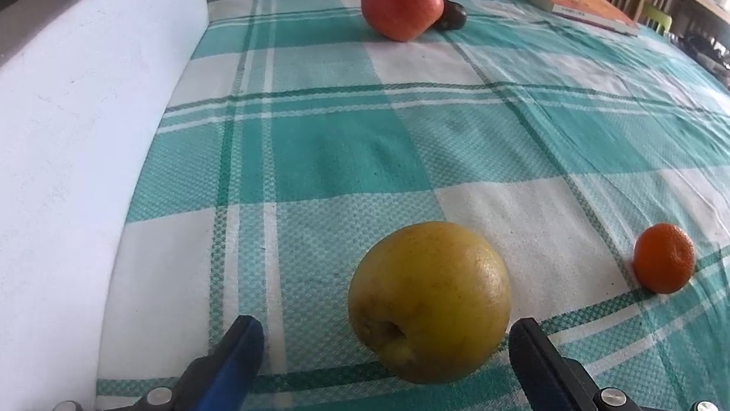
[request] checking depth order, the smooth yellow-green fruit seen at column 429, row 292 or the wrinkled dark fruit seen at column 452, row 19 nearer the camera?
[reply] smooth yellow-green fruit
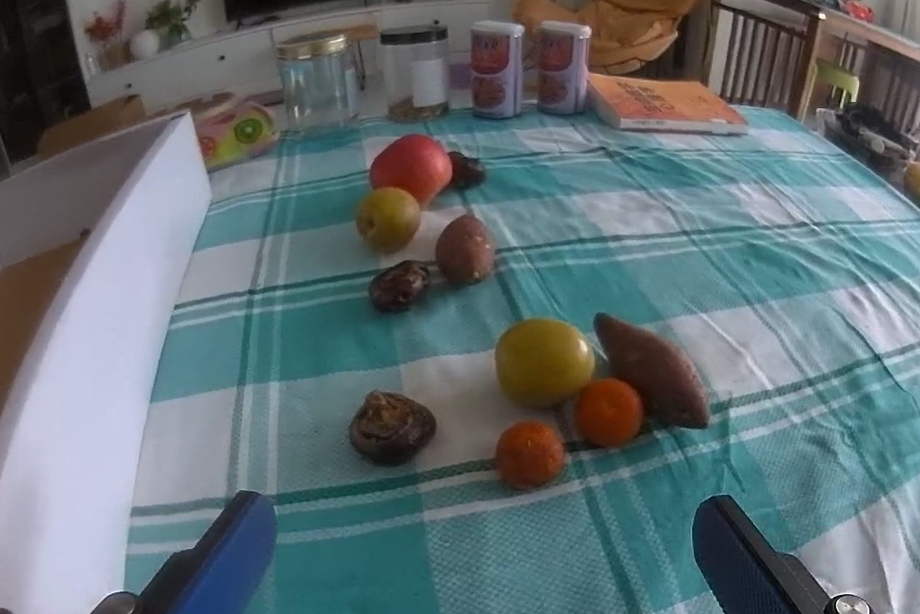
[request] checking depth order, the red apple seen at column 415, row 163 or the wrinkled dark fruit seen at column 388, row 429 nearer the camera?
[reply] wrinkled dark fruit
